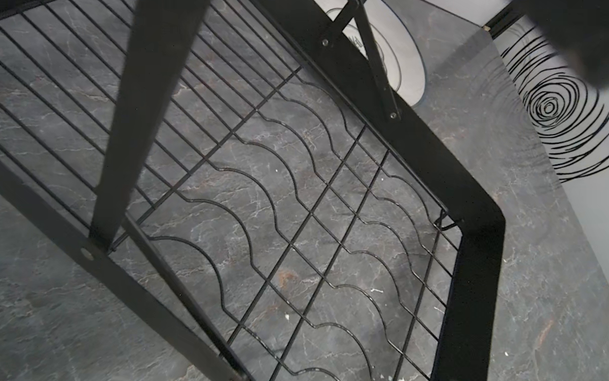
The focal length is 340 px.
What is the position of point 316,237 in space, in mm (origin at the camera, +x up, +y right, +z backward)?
(-39, 10, -296)

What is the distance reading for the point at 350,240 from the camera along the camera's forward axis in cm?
31.8

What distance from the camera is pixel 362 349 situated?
27.6 centimetres

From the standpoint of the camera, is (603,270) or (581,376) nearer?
(581,376)

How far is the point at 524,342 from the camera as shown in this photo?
0.416 m

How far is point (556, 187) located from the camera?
2.113 feet

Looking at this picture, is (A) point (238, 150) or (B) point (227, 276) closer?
(B) point (227, 276)

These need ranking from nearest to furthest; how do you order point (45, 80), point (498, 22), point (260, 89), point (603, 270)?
point (45, 80) < point (260, 89) < point (603, 270) < point (498, 22)

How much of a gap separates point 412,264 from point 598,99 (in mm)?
589

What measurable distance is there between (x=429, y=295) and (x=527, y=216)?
0.296 m

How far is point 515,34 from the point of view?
0.792 m

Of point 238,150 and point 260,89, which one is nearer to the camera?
point 238,150

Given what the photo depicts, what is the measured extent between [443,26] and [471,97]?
0.147 meters

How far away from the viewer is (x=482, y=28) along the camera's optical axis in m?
0.810

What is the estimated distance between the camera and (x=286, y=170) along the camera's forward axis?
0.306 m

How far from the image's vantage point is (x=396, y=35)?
50.5 centimetres

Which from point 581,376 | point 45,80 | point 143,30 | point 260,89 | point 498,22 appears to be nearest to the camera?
point 143,30

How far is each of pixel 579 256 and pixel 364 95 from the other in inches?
19.53

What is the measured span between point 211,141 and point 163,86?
0.691ft

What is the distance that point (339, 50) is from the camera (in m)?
0.338

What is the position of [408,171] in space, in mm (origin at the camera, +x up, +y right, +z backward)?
(18, 113, -380)

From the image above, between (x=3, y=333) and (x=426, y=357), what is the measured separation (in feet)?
1.040

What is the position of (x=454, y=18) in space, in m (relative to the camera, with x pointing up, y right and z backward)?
(0.313, 0.289, -0.691)
